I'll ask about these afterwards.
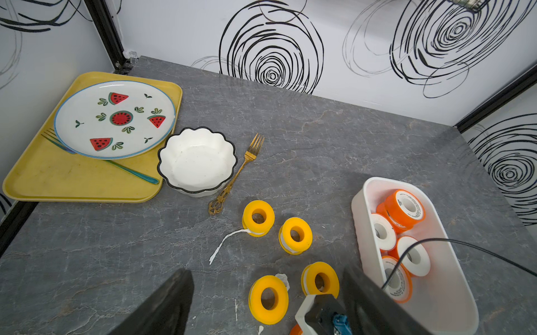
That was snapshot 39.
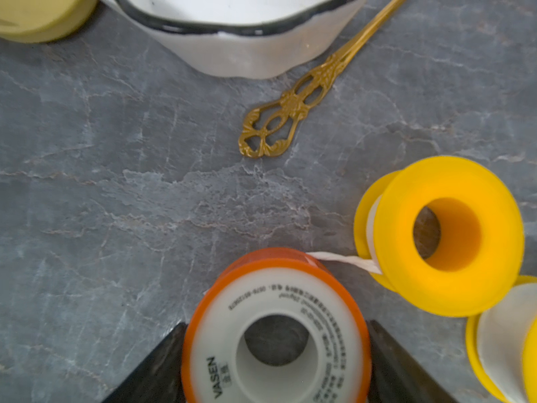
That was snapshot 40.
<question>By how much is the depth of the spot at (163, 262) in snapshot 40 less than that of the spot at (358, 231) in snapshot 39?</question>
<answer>26.5 centimeters</answer>
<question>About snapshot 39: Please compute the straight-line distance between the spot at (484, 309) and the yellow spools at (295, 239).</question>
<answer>~40.2 centimeters</answer>
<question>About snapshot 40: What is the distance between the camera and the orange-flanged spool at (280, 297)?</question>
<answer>~8.1 centimeters</answer>
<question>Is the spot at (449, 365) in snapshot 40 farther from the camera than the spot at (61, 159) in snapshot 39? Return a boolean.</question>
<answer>False</answer>
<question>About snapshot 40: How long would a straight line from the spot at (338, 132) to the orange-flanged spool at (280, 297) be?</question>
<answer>~8.0 centimeters</answer>
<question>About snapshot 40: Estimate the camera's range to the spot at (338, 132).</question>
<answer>~11.4 centimeters</answer>
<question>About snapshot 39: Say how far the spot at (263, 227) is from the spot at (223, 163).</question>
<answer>~14.8 centimeters</answer>
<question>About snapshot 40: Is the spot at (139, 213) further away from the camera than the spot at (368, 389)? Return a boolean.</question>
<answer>True</answer>
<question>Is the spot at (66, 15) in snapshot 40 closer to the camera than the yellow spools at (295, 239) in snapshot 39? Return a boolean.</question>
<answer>True</answer>
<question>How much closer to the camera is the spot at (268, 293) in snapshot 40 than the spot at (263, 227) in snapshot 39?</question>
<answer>24.9 centimeters</answer>
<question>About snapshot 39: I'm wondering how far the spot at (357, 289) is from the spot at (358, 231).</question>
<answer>~34.1 centimeters</answer>
